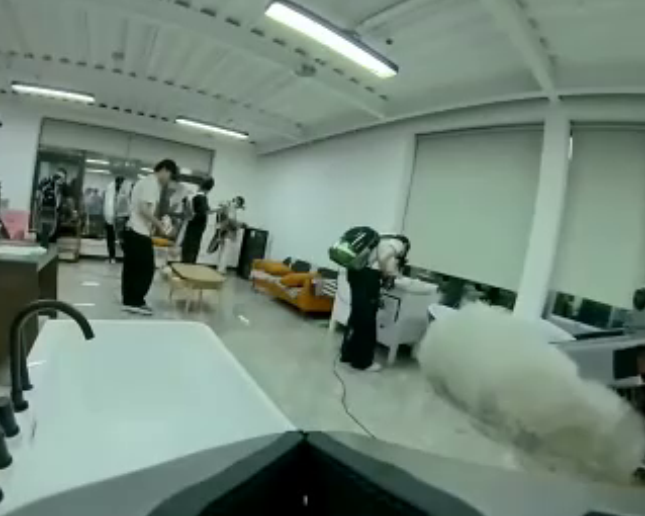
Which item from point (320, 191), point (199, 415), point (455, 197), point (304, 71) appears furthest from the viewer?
point (320, 191)

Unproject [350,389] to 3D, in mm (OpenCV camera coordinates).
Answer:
(222, 983, 2159)

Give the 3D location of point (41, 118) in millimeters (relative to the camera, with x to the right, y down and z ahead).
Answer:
(-4150, -2225, 3377)

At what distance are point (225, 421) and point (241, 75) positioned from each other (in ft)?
12.039

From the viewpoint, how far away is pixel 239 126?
14.591ft

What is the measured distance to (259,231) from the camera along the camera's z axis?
520.0cm

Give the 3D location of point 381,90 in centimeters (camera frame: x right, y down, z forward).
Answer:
(66.1, -186.6, 319.6)

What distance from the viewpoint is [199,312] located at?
10.367 feet

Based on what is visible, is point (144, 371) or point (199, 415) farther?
point (144, 371)

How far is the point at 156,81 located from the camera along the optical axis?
11.049 feet

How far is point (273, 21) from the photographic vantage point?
2.220m

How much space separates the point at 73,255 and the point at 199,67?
11.446 feet

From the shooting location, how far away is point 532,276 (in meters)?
2.332

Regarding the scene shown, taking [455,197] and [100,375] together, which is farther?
[455,197]

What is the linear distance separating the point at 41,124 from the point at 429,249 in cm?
573.7

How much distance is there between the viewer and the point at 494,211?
2787 mm

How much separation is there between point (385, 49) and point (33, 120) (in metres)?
4.890

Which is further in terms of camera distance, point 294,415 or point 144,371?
point 294,415

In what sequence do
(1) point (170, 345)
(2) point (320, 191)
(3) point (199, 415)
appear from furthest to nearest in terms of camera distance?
(2) point (320, 191)
(1) point (170, 345)
(3) point (199, 415)

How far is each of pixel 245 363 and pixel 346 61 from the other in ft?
9.563

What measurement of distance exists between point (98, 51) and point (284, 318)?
12.372 feet

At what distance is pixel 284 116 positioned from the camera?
14.492 feet

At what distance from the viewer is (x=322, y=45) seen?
99.87 inches
